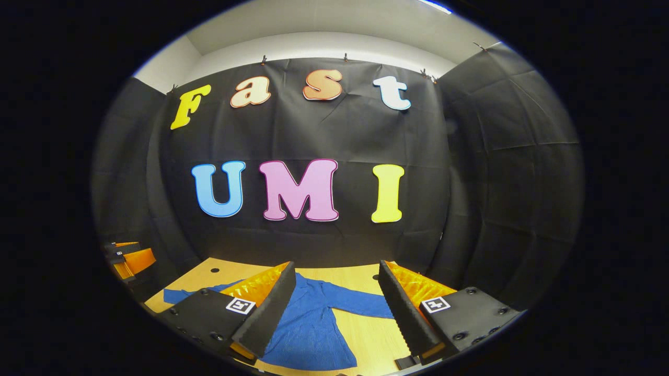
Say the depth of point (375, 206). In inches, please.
34.2 inches.
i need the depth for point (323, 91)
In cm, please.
85.3 centimetres.
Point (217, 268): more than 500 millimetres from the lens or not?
Yes.
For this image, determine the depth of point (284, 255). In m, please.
0.851 metres.
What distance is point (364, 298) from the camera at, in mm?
541 millimetres.
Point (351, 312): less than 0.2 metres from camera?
No.
